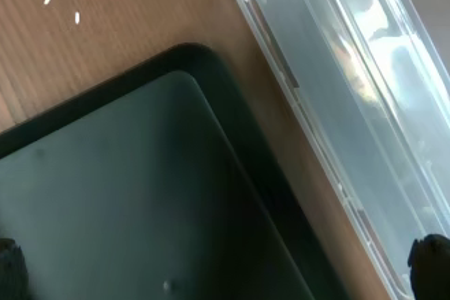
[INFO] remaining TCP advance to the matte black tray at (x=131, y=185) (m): 0.168
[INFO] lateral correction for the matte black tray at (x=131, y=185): left
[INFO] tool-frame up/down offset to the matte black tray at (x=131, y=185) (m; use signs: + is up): -0.105
